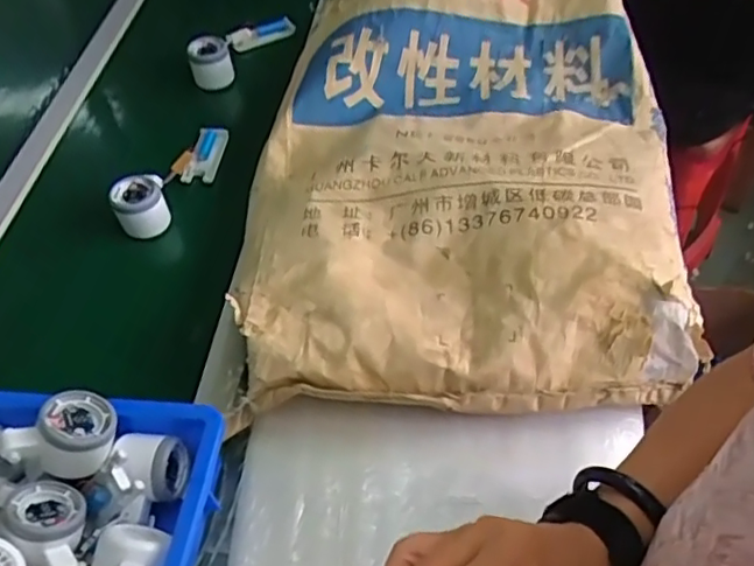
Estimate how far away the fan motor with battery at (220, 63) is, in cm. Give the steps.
Endpoints: (187, 56), (295, 30)
Actual size ≈ 17.0 cm
Apparent size = sqrt((295 - 187)^2 + (56 - 30)^2) = 111 px
Focal length ≈ 670 px
Distance from the camera = focal length * actual size / apparent size = 670 * 17.0 / 111 = 102.6 cm
